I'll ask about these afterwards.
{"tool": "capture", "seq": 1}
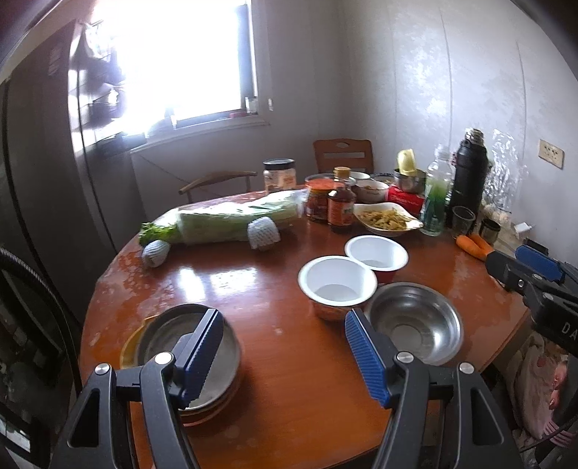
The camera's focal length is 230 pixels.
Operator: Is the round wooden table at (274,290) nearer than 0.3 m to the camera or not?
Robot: No.
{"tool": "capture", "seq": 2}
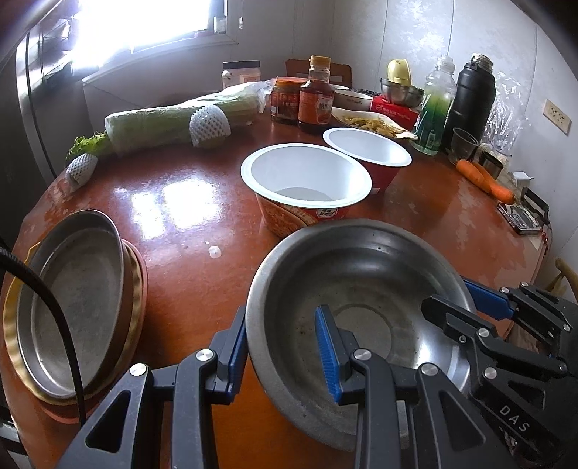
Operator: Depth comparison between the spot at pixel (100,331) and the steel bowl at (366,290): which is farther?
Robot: The steel bowl at (366,290).
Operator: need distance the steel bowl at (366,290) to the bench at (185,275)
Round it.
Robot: 0.14 m.
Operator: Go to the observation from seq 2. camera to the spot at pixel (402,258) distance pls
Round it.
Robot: 0.15 m.
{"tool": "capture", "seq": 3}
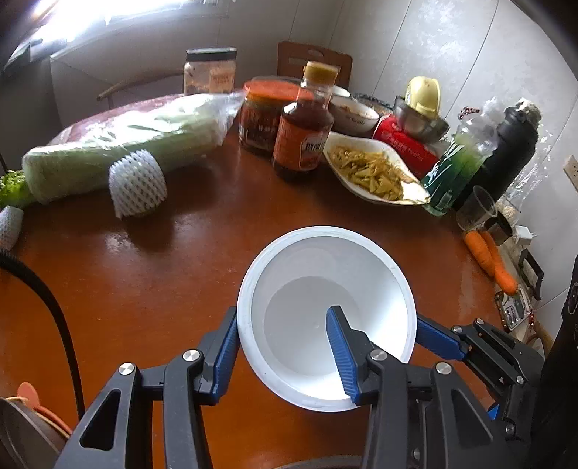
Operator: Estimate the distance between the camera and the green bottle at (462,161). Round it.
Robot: 0.25 m.
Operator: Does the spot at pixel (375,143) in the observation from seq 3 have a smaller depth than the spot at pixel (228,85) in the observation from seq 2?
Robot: Yes.
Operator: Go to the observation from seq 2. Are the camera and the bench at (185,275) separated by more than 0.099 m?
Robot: Yes.
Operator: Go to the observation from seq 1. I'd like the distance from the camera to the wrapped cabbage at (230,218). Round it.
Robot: 0.47 m.
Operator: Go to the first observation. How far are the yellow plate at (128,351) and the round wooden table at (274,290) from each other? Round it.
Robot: 0.25 m.
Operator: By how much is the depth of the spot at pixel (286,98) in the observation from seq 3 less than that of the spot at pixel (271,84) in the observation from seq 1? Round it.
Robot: 0.98 m.
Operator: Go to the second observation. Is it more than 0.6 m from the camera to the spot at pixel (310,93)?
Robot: No.
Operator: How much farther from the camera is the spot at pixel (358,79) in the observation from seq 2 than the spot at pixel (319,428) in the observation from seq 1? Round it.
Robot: 0.91 m.
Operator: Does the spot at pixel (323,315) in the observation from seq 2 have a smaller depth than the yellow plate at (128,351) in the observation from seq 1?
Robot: Yes.
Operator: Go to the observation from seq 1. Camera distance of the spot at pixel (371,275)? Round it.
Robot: 0.31 m.
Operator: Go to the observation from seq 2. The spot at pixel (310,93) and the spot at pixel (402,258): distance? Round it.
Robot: 0.32 m.
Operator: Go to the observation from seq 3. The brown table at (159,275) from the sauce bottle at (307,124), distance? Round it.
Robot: 0.21 m.
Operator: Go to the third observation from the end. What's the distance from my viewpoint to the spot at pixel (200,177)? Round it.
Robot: 1.31 m.
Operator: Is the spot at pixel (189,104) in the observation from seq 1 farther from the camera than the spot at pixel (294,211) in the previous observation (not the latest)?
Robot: Yes.
